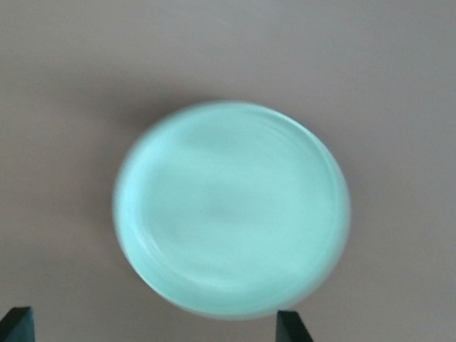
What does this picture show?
It shows a blurry view of a round, pale turquoise plate or dish on a plain greyish-brown surface, with dark gripper fingertips at the bottom edge.

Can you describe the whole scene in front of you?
A round, pale turquoise plate or shallow dish sits on a plain greyish-brown surface. The tips of two dark gripper fingers show at the bottom edge, and the picture is somewhat blurry.

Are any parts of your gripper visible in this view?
Yes, two dark fingertips are visible.

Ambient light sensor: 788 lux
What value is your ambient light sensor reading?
788 lux

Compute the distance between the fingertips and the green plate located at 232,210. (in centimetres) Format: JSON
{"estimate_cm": 21.6}

